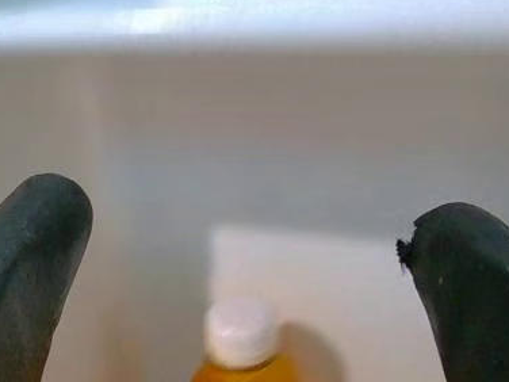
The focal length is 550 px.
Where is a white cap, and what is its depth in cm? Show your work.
Pixel: (241, 324)
Endpoints: (206, 333), (278, 333)
Size in pixels = 278 − 206 = 72 px
Physical size ≈ 3.2 cm
Depth = focal length × physical size ÷ size in pixels = 550 × 3.2 ÷ 72 = 24.4 cm
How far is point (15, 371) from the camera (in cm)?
6.9
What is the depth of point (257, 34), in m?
0.13
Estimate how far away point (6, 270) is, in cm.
6.8
